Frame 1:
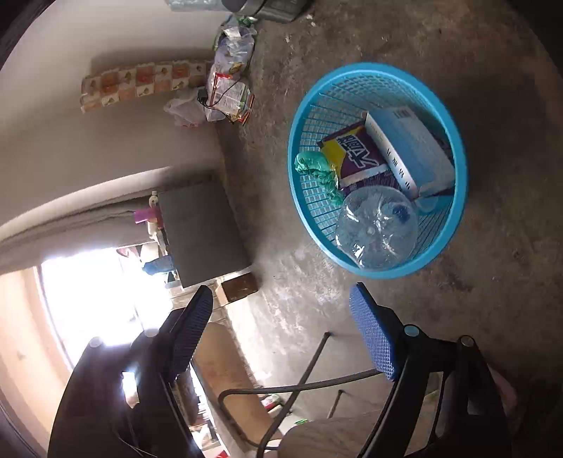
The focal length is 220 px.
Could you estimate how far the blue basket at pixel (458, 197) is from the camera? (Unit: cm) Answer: Roughly 13.0 cm from the viewpoint.
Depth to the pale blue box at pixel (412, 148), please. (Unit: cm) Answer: Roughly 19.6 cm.
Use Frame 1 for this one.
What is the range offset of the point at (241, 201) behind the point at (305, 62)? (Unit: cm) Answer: I'd say 59.9 cm.
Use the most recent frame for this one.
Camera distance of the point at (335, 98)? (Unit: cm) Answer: Roughly 24.7 cm from the viewpoint.
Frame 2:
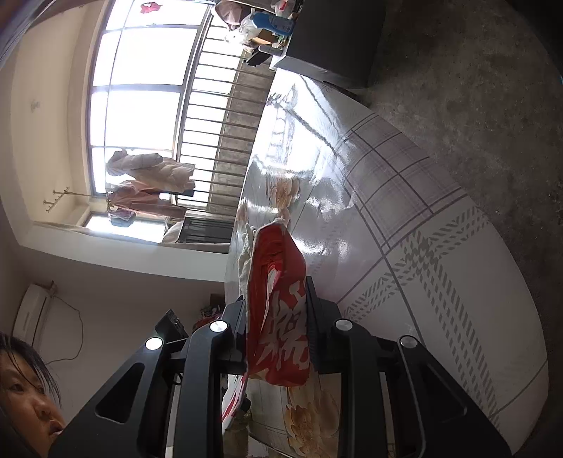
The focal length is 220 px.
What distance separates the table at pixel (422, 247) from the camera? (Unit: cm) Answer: Roughly 7.1 cm.
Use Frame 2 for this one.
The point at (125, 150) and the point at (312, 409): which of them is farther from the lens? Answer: The point at (125, 150).
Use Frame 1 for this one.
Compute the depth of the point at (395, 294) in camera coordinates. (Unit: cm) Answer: Maybe 44.4 cm.
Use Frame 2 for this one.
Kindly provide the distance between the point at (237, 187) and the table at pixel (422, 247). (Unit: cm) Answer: 271.5 cm or so.
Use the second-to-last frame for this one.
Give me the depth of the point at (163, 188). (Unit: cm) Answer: I'd estimate 128.0 cm.
